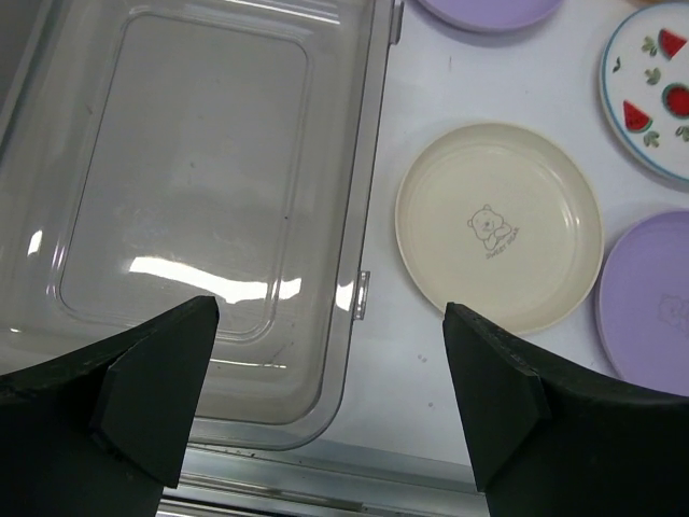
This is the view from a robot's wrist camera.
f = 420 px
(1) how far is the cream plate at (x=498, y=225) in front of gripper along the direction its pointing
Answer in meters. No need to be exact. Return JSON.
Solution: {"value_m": 0.20}
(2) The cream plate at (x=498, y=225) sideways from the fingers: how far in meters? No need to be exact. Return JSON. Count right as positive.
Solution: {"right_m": 0.15}
